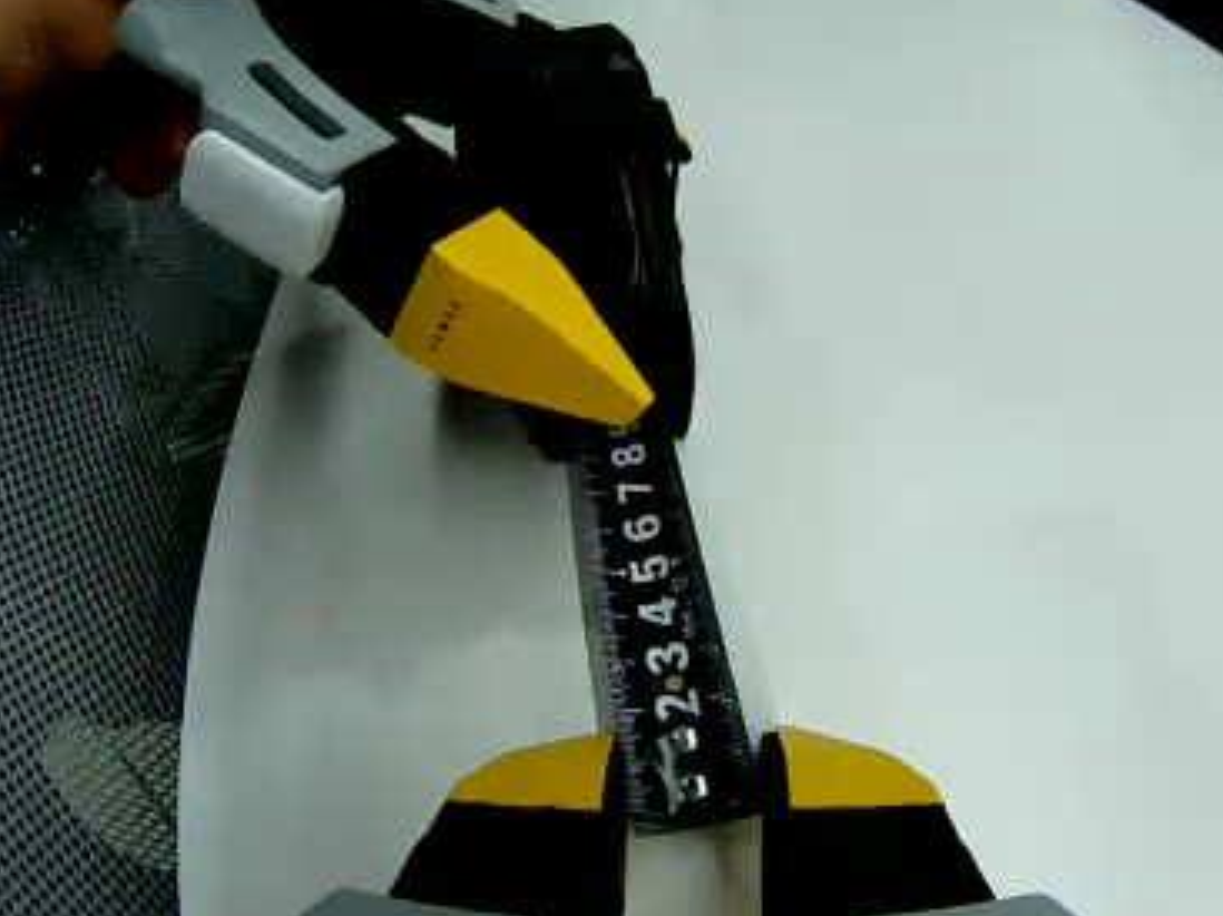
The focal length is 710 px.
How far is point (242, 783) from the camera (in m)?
0.117
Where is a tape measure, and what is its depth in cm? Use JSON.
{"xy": [663, 670], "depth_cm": 11.6}
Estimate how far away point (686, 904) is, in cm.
10.4
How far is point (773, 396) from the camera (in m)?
0.184
